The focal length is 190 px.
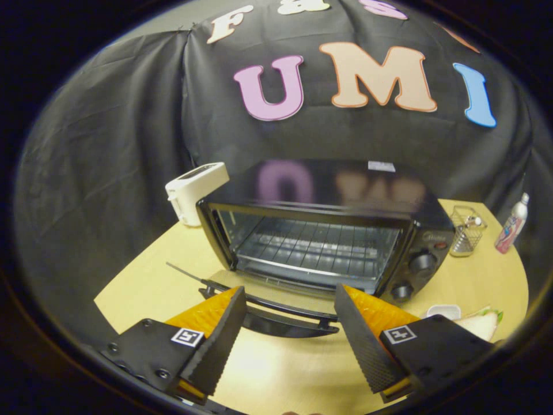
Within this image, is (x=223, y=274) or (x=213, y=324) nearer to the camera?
(x=213, y=324)

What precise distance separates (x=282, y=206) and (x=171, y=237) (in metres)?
0.484

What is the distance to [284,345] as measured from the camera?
208 millimetres

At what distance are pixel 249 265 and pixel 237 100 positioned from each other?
2.293 ft

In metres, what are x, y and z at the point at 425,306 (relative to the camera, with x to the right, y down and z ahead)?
(0.255, 0.196, 0.204)

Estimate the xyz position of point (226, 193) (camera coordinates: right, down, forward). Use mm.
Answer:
(-73, -23, 265)

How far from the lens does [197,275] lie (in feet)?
1.225

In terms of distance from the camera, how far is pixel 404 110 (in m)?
0.418

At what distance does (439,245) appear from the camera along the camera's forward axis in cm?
13.6

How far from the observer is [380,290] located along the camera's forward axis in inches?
8.31

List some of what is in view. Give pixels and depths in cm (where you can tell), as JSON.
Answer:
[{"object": "wire basket", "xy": [465, 230]}, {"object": "black toaster oven", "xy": [325, 230]}, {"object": "sandwich", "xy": [480, 323]}, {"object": "round wooden table", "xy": [152, 282], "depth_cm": 36.0}, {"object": "white toaster", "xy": [193, 193], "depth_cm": 50.6}, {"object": "white plate", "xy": [443, 311]}]

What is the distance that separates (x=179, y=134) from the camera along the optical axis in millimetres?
737

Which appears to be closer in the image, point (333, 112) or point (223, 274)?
point (223, 274)

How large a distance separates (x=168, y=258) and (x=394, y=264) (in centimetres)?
51.5

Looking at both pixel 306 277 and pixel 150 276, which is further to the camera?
pixel 150 276

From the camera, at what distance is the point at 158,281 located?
0.364 meters

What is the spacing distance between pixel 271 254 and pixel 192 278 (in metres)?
0.203

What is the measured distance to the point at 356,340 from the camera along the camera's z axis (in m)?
0.072
